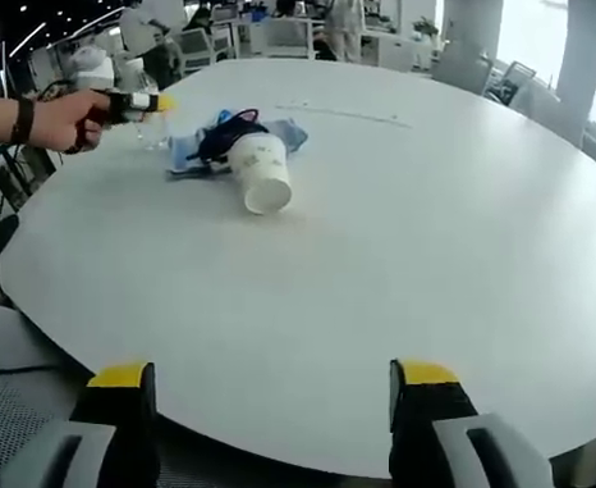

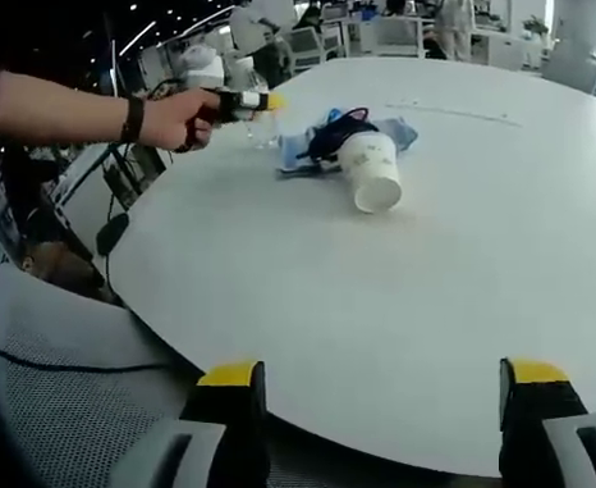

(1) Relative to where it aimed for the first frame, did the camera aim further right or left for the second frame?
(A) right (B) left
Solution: (B)
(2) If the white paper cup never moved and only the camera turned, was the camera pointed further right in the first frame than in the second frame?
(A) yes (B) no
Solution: (A)
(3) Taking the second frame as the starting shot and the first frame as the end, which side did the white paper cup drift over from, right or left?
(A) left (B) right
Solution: (B)
